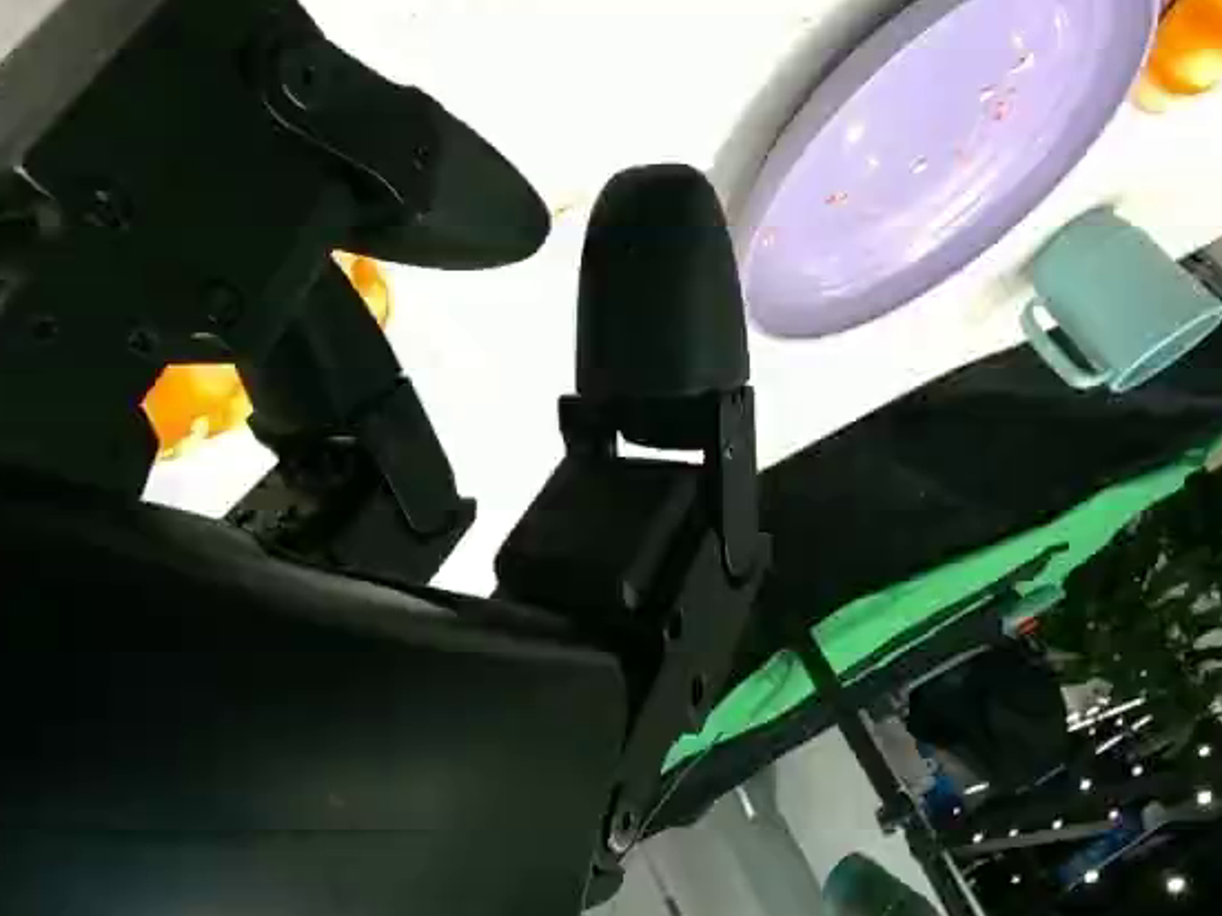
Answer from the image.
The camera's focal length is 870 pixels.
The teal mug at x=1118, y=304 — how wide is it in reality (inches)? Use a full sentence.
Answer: A gripper closing on the teal mug at x=1118, y=304 needs an opening of about 4.5 in.
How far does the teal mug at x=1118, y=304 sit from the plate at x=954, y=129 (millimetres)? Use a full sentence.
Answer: The vector from the plate at x=954, y=129 to the teal mug at x=1118, y=304 has a length of 215 mm.
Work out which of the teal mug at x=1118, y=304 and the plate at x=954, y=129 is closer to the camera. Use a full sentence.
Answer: Between the teal mug at x=1118, y=304 and the plate at x=954, y=129, the lens is nearest to the plate.
